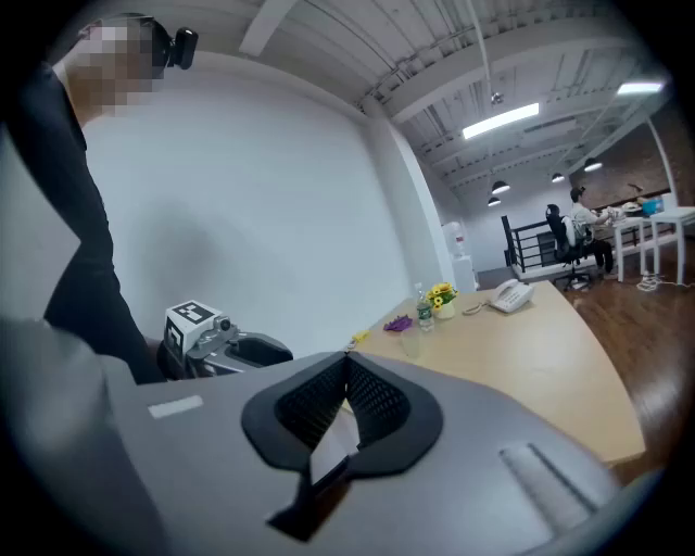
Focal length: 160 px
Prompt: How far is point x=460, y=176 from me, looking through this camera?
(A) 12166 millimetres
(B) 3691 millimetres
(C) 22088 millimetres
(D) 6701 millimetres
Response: (B)

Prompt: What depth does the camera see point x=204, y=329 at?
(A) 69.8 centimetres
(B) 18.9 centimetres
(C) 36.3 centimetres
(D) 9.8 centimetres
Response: (B)

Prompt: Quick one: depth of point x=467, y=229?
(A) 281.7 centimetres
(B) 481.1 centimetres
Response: (B)

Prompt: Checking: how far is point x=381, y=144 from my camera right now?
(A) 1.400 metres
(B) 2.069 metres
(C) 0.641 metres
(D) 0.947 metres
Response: (A)

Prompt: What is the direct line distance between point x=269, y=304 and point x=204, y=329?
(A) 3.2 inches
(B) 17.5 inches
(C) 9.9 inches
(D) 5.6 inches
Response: (B)

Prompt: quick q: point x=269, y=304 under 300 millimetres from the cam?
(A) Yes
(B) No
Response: (B)

